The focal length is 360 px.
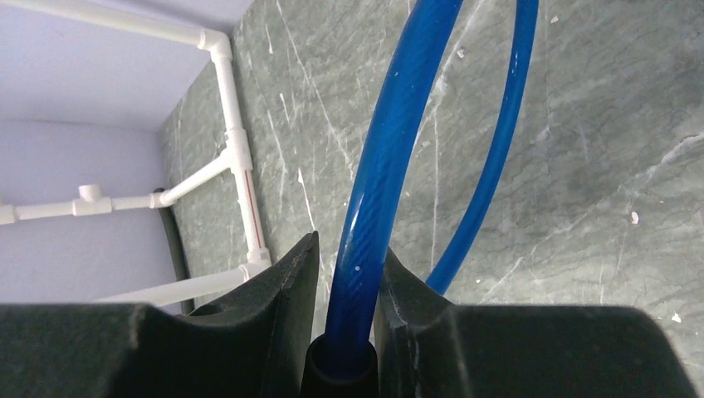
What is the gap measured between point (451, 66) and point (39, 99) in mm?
766

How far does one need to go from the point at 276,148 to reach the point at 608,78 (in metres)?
0.406

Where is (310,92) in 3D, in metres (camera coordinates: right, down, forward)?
(-0.063, -0.136, 0.466)

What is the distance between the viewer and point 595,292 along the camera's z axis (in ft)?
0.855

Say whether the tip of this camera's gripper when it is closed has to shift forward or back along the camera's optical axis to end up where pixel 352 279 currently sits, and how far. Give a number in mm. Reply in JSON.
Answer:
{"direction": "back", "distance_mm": 55}

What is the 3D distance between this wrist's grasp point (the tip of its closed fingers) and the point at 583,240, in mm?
207

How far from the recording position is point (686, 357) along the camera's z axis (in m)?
0.228

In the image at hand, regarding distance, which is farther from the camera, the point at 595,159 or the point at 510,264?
the point at 510,264

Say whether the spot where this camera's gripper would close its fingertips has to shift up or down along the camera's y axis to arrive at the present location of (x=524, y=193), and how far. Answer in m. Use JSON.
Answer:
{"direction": "up", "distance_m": 0.022}

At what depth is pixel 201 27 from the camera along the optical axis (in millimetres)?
564

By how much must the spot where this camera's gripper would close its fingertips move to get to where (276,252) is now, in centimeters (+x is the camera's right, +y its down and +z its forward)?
(-11.8, 6.5, 39.7)

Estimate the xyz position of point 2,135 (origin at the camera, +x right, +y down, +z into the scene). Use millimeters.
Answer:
(-694, -120, 696)

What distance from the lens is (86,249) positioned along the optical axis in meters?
0.729

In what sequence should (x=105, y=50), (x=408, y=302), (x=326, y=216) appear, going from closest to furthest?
(x=408, y=302) → (x=326, y=216) → (x=105, y=50)

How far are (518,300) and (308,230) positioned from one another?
280 millimetres

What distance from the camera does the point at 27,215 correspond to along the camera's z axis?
25.63 inches

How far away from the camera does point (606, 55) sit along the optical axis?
0.246m

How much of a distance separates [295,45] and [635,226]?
42.4cm

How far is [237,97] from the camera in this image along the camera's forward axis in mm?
593

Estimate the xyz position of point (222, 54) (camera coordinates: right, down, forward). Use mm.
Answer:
(-219, -230, 576)

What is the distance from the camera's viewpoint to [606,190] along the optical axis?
0.252m

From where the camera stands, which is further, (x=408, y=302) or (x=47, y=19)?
(x=47, y=19)

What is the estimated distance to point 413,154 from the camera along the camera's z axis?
0.363 m

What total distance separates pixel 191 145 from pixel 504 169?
0.646 meters

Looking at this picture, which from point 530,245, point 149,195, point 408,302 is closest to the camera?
point 408,302

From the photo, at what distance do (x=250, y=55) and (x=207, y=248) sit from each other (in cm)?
38.4

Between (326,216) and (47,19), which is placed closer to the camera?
(326,216)
